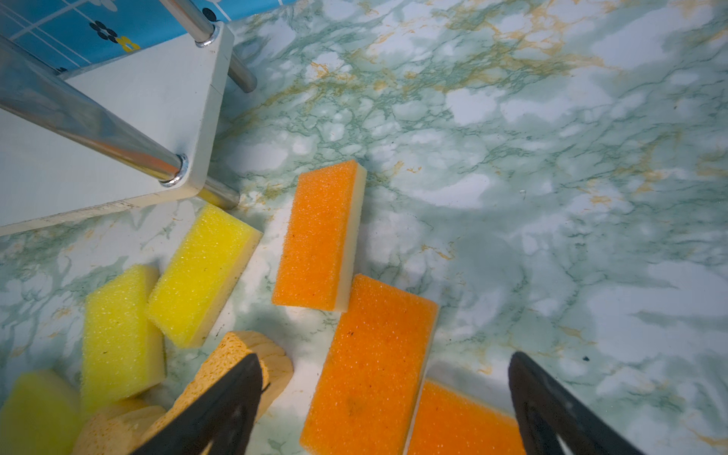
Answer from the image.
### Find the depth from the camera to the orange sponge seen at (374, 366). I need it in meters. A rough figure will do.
0.18 m

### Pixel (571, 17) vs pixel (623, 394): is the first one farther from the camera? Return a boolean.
true

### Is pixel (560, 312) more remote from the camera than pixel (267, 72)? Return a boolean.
false

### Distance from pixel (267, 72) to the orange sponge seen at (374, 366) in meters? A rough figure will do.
0.36 m

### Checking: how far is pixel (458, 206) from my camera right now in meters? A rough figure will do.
0.22 m

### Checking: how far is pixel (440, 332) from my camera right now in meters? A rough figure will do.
0.19 m

